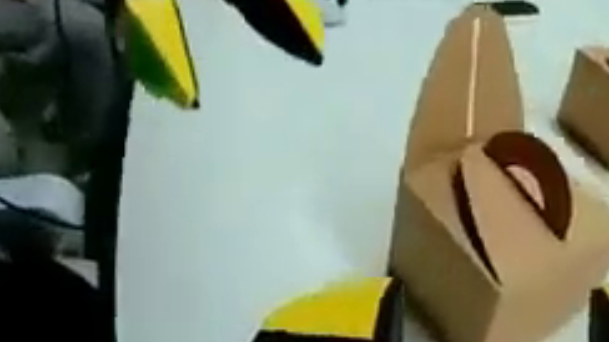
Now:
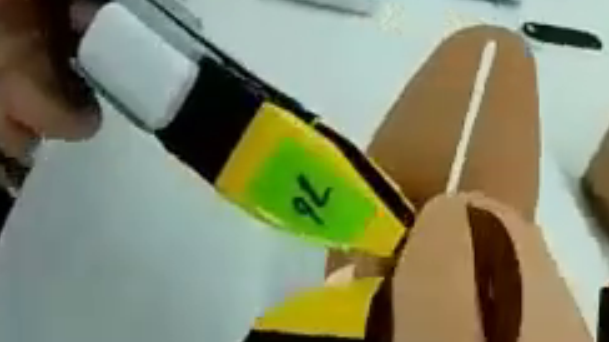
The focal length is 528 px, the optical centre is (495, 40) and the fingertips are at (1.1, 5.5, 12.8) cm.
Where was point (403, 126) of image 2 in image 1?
[433, 94]
